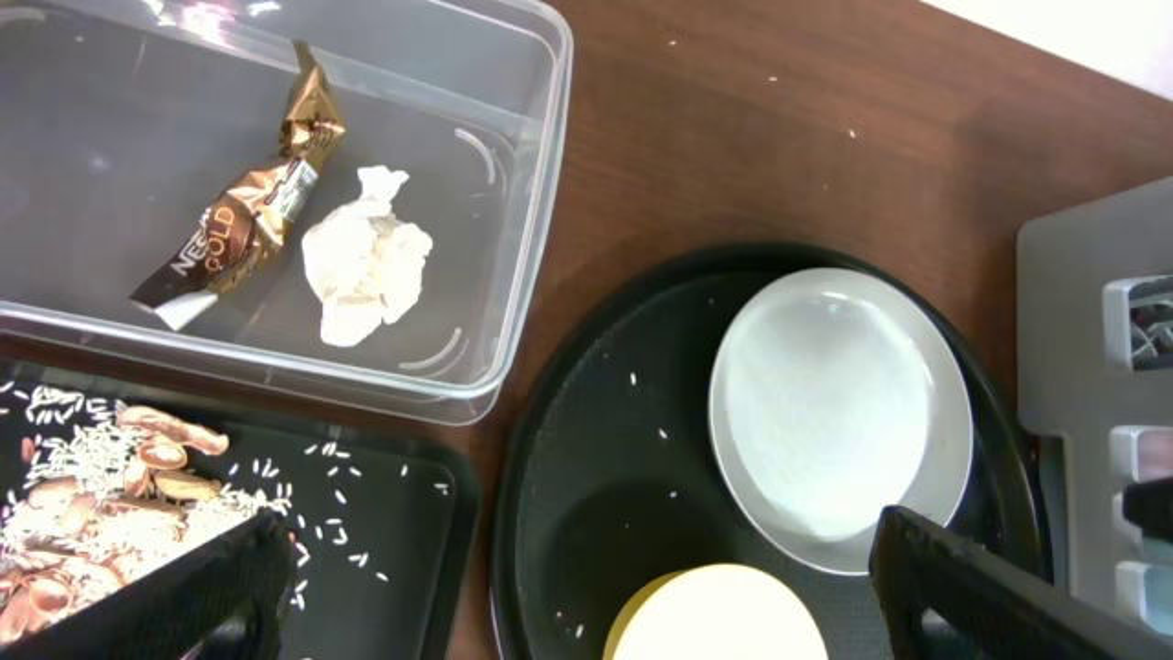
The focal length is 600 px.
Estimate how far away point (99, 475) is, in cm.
27.9
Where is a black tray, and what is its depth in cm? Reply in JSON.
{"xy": [616, 510], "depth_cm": 33.9}
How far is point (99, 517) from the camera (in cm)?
27.4
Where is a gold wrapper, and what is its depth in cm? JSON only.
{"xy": [246, 220], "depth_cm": 29.3}
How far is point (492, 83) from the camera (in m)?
0.335
